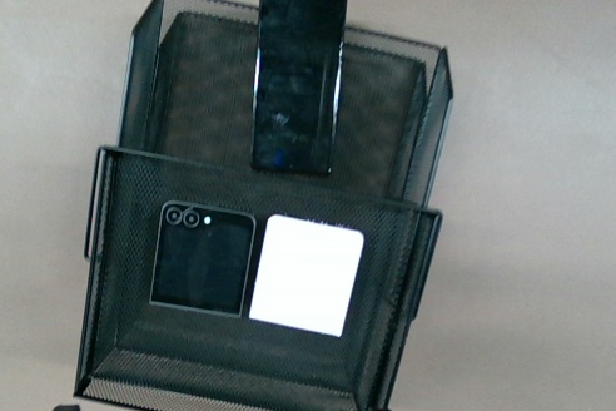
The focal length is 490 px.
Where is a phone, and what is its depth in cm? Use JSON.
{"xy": [303, 13], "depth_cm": 37.7}
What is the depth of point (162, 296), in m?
0.389
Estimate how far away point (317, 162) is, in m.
0.395
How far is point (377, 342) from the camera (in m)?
0.421
